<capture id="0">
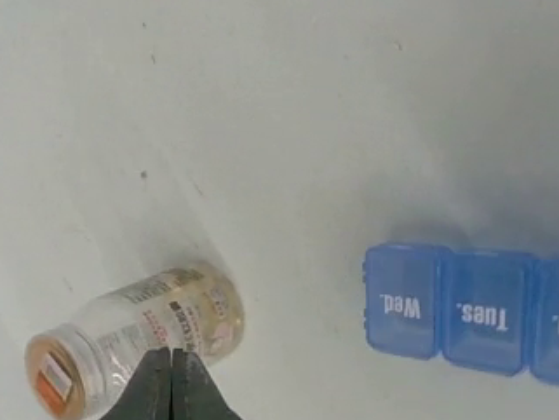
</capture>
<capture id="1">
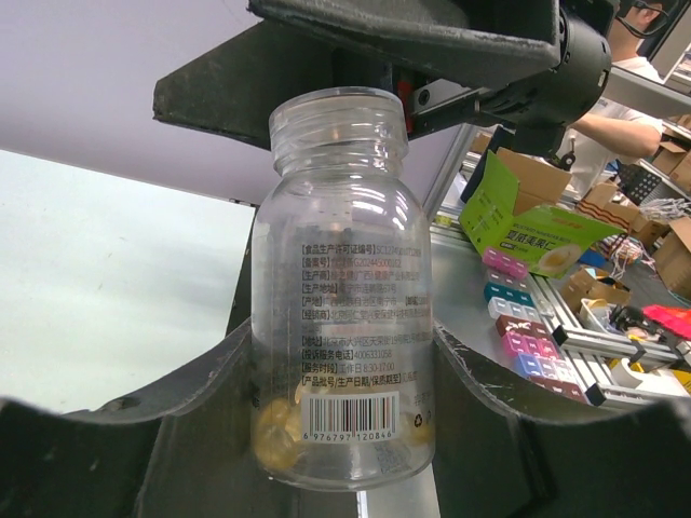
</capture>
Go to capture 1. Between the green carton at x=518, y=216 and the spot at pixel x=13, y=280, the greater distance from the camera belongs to the green carton at x=518, y=216.
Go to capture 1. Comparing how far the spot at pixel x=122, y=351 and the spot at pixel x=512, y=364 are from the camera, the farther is the spot at pixel x=512, y=364.
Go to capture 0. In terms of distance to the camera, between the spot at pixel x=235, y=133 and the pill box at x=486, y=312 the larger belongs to the spot at pixel x=235, y=133.
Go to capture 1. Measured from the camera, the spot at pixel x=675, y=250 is 346.0cm away.
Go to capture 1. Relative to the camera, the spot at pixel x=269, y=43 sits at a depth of 17.3cm.
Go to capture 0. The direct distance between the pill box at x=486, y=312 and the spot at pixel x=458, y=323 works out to 1.0cm.
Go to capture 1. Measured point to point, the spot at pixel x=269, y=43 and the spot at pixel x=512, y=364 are 60.0cm apart.
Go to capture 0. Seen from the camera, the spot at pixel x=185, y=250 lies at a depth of 33.6cm.
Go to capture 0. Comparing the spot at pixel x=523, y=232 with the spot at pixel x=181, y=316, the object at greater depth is the spot at pixel x=181, y=316.
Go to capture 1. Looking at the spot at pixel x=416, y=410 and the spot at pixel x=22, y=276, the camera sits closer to the spot at pixel x=416, y=410.
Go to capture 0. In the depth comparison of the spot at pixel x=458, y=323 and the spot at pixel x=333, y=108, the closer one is the spot at pixel x=458, y=323.
